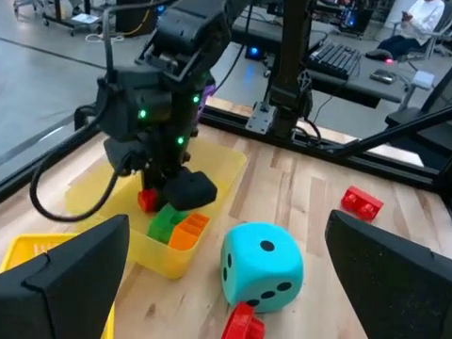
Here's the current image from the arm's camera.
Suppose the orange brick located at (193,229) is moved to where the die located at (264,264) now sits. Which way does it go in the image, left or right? right
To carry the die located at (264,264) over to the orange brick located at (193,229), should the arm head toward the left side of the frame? yes
